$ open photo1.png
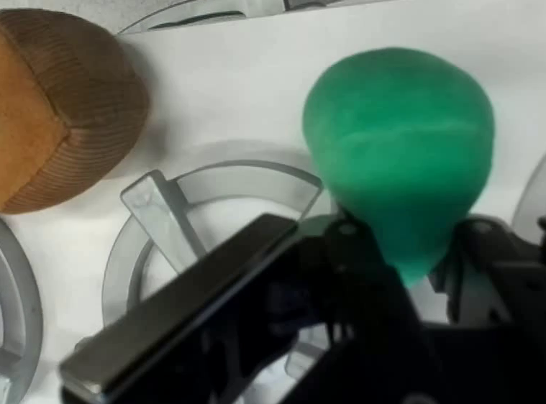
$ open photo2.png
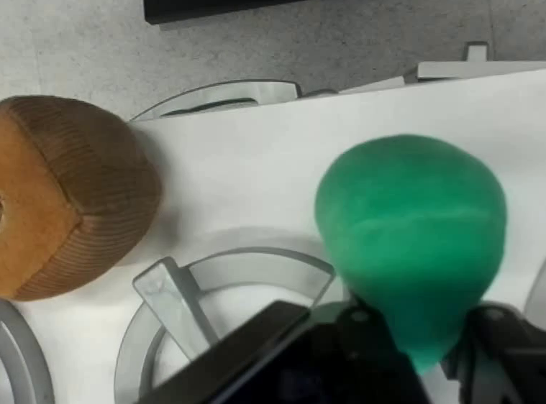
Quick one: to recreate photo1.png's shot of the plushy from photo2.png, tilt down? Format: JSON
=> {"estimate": "yes"}
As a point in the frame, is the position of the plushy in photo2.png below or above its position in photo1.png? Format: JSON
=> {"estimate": "below"}
